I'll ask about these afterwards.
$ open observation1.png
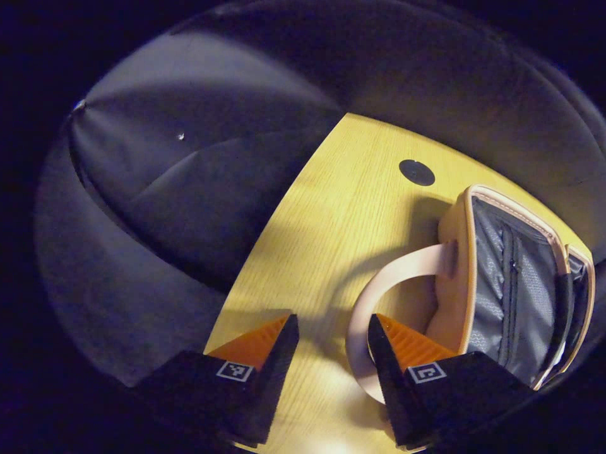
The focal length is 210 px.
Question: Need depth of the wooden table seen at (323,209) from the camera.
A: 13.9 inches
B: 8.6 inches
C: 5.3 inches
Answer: B

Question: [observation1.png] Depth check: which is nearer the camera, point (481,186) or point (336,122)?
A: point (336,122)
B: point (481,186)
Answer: B

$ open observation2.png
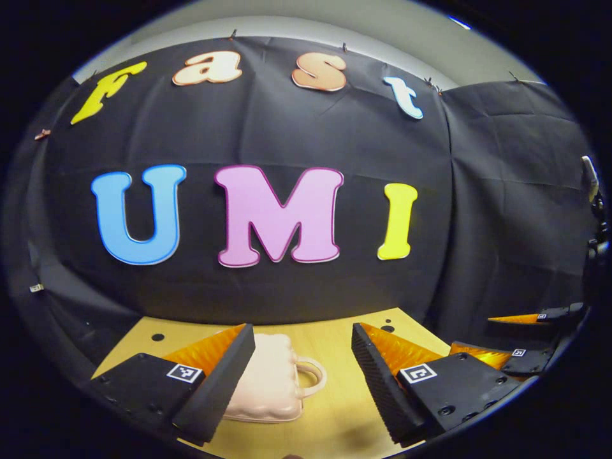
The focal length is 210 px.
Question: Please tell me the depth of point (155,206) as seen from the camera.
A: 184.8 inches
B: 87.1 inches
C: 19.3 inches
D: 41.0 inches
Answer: C

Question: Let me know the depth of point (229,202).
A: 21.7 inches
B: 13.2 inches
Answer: A

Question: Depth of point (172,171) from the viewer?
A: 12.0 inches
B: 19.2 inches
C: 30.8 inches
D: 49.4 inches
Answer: B

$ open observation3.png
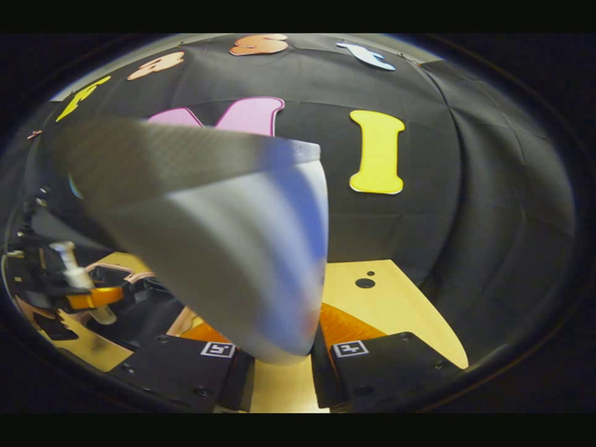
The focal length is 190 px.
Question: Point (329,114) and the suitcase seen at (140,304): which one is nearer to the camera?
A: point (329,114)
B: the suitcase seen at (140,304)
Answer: B

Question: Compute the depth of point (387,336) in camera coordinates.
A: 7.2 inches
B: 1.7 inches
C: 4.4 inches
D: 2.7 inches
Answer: D

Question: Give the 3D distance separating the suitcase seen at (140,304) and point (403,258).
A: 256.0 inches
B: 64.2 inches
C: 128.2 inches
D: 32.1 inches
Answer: D

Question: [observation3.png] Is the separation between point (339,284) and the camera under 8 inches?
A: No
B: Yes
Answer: A

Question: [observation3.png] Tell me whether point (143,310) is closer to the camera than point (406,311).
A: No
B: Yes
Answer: B

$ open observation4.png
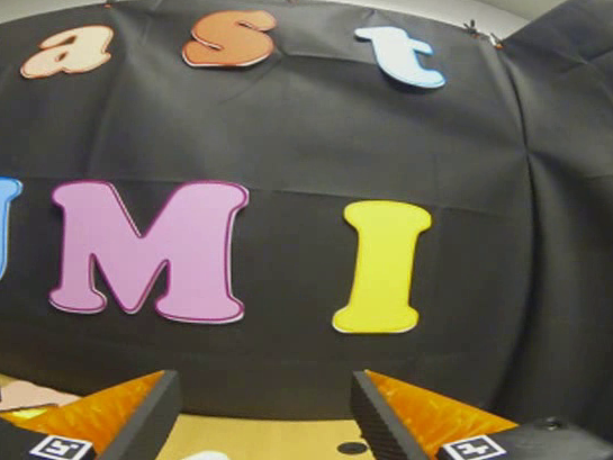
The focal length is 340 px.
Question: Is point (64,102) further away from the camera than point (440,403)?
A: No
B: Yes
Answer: B

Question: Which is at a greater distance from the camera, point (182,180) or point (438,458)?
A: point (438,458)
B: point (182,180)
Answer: B

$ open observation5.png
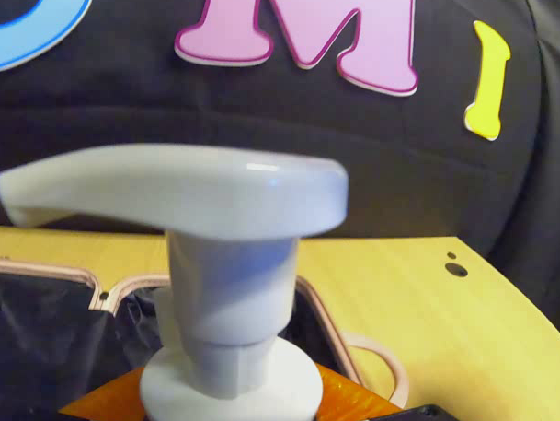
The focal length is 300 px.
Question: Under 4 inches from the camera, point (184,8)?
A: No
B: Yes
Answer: A

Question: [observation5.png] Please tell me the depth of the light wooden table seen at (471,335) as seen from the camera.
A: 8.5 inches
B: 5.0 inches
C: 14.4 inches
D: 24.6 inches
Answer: C

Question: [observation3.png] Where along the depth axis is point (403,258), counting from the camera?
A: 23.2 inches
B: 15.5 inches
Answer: A

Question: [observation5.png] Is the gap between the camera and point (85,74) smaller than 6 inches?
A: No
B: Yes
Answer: A

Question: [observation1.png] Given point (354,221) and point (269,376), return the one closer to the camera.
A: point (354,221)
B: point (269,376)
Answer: B

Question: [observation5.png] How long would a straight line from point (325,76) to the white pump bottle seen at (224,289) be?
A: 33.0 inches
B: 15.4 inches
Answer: B

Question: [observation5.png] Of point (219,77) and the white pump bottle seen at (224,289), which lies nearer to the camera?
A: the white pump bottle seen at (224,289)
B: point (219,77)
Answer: A

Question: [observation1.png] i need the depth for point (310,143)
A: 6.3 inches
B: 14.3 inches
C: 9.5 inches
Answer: B

